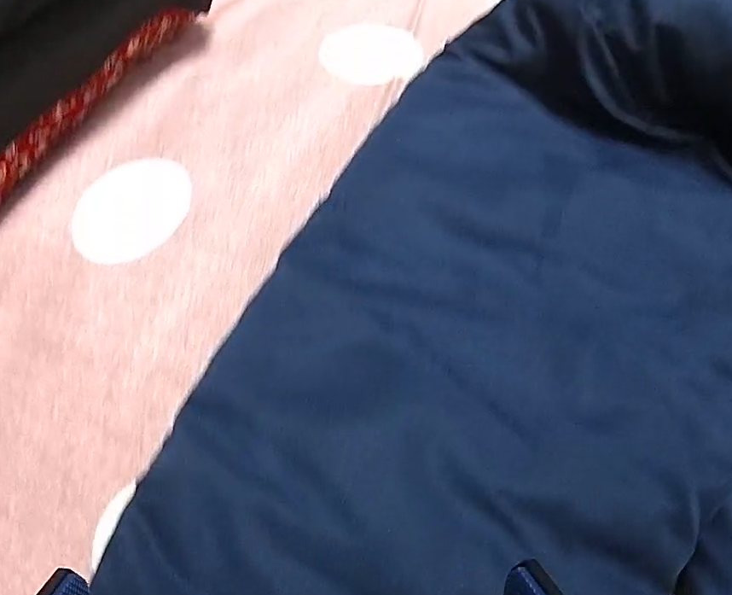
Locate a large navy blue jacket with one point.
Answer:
(470, 354)
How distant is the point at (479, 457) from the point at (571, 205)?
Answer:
~0.126m
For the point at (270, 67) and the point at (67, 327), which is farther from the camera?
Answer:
The point at (270, 67)
